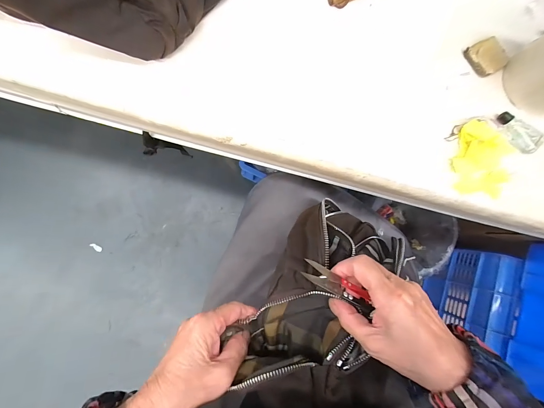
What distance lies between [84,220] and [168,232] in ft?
0.953

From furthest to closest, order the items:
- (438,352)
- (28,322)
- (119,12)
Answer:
(28,322) → (119,12) → (438,352)

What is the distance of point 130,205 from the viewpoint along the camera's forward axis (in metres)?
0.915

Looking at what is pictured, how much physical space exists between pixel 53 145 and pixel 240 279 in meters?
0.922

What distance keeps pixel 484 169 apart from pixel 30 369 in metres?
1.257

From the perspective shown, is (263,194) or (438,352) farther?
(263,194)

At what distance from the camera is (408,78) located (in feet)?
0.953

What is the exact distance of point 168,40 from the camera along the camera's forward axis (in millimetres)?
242

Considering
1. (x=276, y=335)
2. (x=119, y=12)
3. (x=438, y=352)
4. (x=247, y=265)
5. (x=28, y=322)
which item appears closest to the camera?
(x=438, y=352)

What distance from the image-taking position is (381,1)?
0.293 meters

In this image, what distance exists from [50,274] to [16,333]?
202mm

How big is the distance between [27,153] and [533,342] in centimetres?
144.1

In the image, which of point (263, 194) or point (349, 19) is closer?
point (349, 19)

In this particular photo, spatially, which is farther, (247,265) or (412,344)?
(247,265)

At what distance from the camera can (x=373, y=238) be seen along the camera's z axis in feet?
1.271

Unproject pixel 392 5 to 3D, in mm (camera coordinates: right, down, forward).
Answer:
(132, -218, 295)

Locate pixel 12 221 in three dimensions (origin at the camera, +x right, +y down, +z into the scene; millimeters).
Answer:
(-869, 58, 900)

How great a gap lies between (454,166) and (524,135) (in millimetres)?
83

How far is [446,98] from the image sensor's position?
0.287 m

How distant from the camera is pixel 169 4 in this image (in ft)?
0.741

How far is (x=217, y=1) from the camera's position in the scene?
0.878 feet

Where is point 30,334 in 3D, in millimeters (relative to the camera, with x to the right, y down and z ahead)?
(-757, 411, 844)

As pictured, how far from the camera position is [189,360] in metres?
0.213
